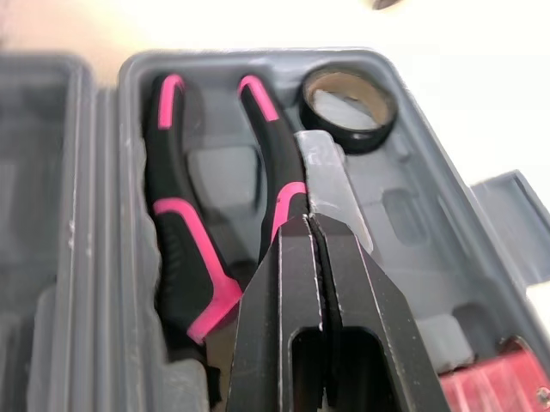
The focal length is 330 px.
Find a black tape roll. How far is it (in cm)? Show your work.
Pixel: (354, 85)
Edges: (304, 81), (388, 132)
Span in the image = sqrt((388 - 304)^2 + (132 - 81)^2) = 98 px
Real span: about 4.1 cm
Distance = focal length * real span / span in the image = 330 * 4.1 / 98 = 13.8 cm
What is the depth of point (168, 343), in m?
0.09
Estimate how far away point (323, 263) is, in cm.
6.8
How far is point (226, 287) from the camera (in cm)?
8.9
